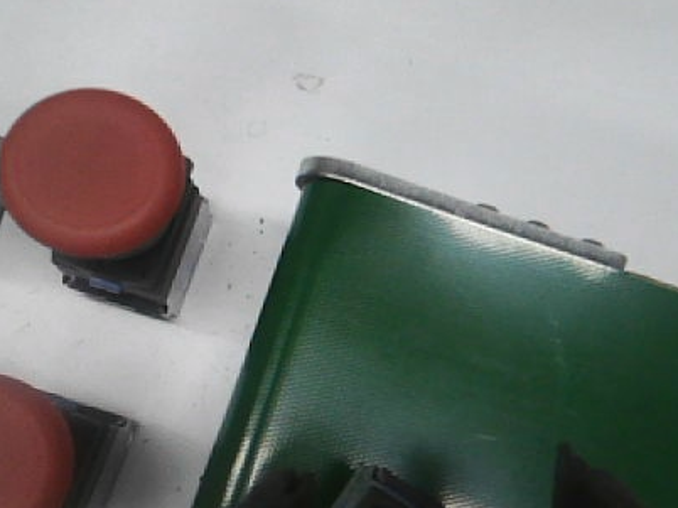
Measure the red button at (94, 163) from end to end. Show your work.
Actual size ≈ 3.7 cm
Opposite edges: (94, 90), (94, 257)
Size in pixels = 257 − 90 = 167 px
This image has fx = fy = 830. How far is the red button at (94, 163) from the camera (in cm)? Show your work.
Distance = focal length × actual size ÷ size in pixels = 830 × 3.7 ÷ 167 = 18.4 cm
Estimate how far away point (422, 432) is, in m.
0.189
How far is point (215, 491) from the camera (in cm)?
18.2
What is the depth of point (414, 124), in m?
0.275
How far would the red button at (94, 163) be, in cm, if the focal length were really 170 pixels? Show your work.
Distance = focal length × actual size ÷ size in pixels = 170 × 3.7 ÷ 167 = 3.8 cm
